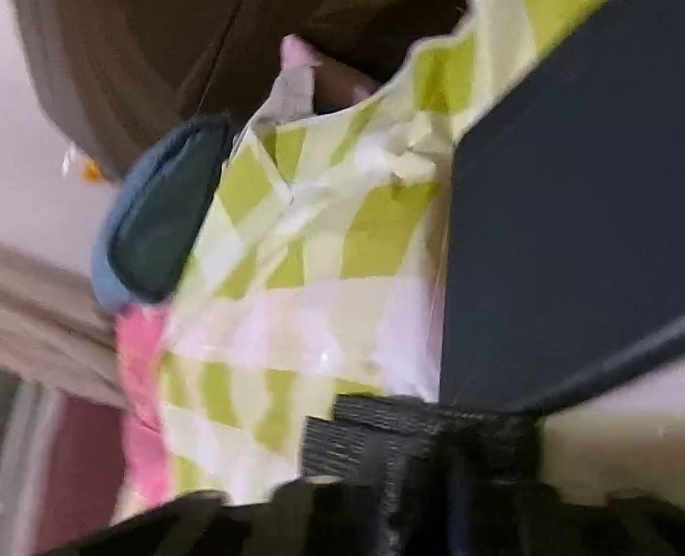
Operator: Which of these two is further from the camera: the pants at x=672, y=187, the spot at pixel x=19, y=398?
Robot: spot at pixel x=19, y=398
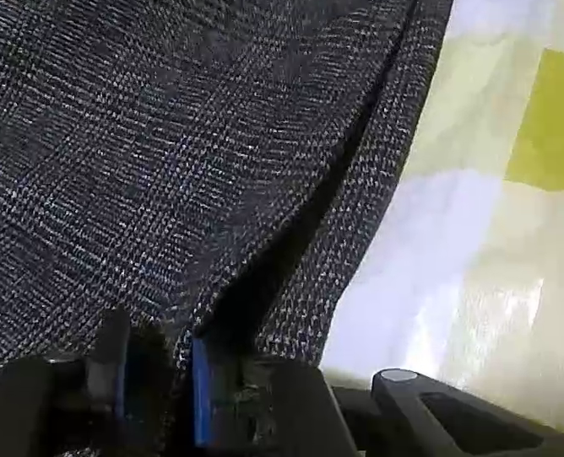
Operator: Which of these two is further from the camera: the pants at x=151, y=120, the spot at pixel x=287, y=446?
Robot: pants at x=151, y=120
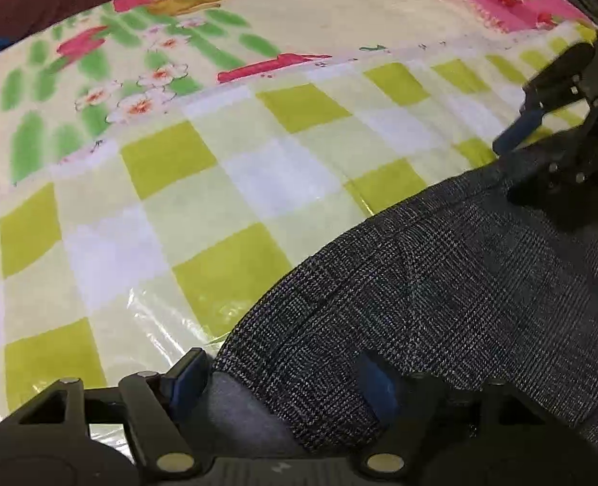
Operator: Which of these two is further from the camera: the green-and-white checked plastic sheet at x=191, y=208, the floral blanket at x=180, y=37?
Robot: floral blanket
